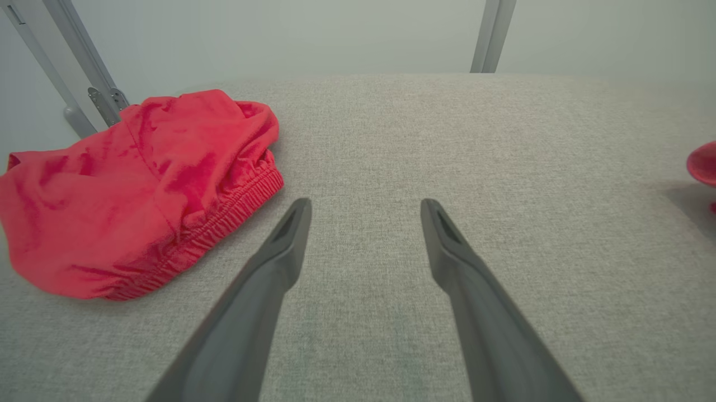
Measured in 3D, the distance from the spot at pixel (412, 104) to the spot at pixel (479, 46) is five hundred twenty-one millimetres.
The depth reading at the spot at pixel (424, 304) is one hundred fifty-one millimetres.
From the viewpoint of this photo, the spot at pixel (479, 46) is six hundred seventy-eight millimetres away.
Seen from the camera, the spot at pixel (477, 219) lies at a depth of one hundred eighty-seven millimetres.
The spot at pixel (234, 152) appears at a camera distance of one hundred eighty-nine millimetres.
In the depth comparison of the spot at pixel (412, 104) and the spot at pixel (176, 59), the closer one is the spot at pixel (412, 104).
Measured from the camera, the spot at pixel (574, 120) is two hundred seventy-four millimetres away.
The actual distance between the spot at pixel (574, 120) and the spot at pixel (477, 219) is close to one hundred ninety millimetres.
